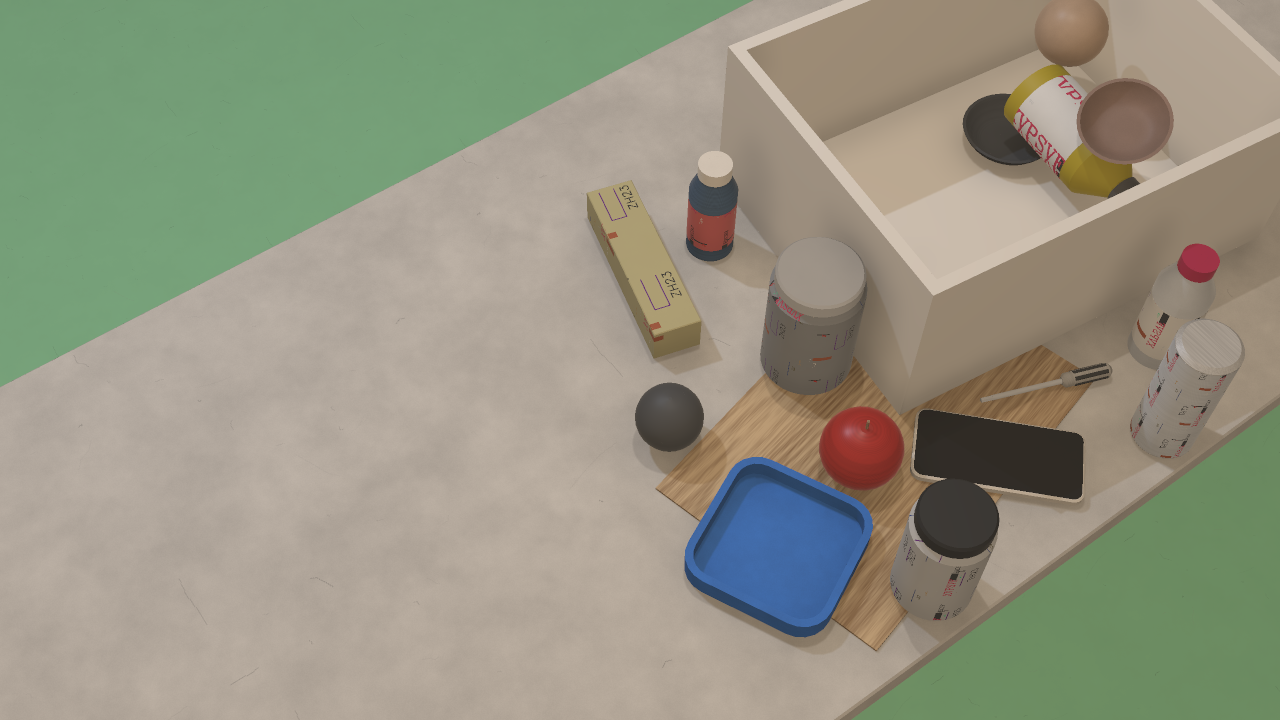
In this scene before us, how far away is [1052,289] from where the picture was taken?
4.087 ft

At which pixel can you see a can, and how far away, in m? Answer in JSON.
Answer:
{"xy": [1187, 387], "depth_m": 1.177}

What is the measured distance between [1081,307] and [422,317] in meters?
0.573

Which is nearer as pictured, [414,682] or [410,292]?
[414,682]

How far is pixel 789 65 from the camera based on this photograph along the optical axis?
1.332 meters

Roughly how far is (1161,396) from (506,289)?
0.562 metres

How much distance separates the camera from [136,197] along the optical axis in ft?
7.513

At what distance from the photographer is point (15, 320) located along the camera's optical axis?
216.1 cm

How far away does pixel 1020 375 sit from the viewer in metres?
1.306

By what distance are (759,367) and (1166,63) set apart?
0.478 m

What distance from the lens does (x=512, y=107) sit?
7.873 ft

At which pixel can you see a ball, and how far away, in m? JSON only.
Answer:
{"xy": [669, 417], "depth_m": 1.217}

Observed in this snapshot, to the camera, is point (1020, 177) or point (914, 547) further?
point (1020, 177)

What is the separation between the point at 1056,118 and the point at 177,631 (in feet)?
2.841

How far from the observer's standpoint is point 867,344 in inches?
50.45

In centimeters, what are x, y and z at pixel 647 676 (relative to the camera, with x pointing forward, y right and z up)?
(115.2, 0.6, -24.1)

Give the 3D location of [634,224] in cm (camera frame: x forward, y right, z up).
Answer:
(135.2, -0.5, 12.1)

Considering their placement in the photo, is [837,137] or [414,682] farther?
[837,137]

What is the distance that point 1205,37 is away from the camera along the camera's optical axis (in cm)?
133.3
